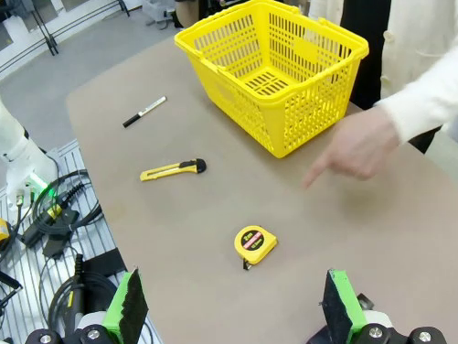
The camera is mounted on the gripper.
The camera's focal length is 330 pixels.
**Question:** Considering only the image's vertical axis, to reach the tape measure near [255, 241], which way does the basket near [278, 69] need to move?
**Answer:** Down

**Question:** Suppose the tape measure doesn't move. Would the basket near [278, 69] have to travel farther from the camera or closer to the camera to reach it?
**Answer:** Closer

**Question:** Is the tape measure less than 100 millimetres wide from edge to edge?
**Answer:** Yes

